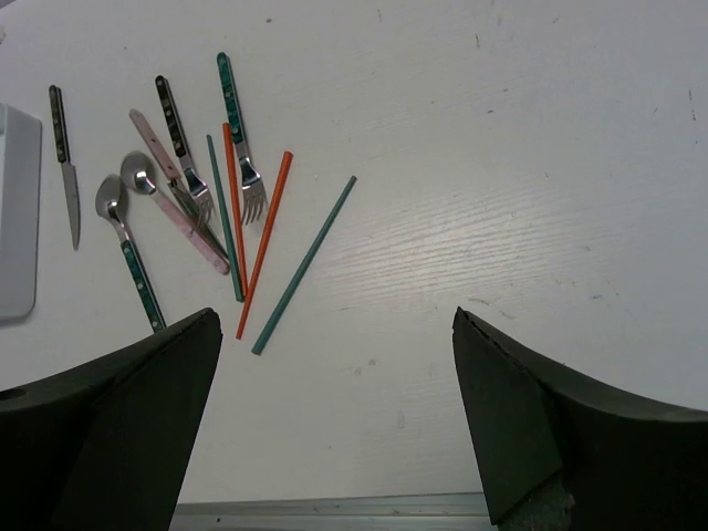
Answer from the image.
Which has the larger depth value, the spot at pixel [596, 90] or the dark-handled fork at [183, 144]?
The dark-handled fork at [183, 144]
From where this photo was taken, how far away is the teal-handled fork at [238, 133]? Roughly is fine.
0.44 meters
Let me know the depth of the spot at pixel [24, 179]. Roughly is fine.
0.54 meters
